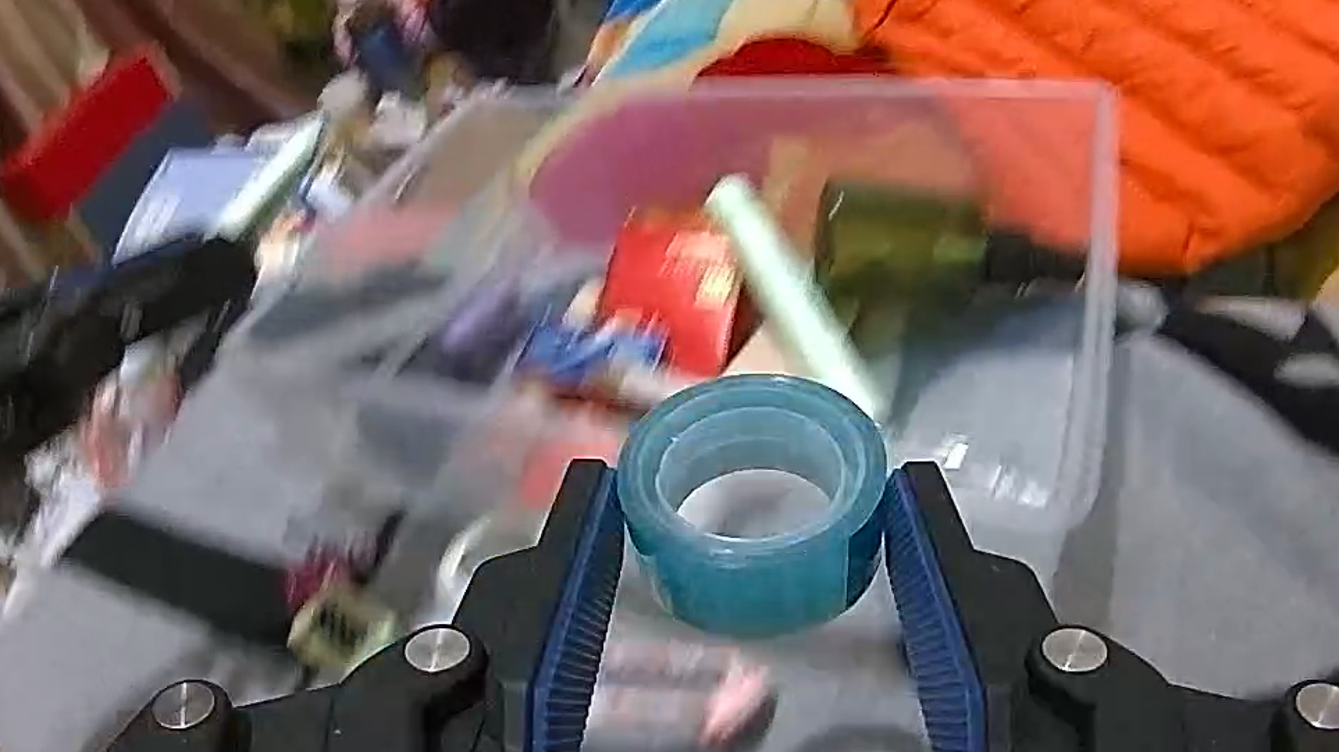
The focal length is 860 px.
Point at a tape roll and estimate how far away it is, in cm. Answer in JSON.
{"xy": [789, 580], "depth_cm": 10.8}
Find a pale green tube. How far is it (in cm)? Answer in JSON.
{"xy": [797, 310], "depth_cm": 26.9}
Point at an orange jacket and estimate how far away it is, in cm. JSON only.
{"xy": [1291, 34], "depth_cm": 38.8}
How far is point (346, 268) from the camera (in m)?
0.286
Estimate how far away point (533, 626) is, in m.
0.084
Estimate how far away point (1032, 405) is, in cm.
25.4
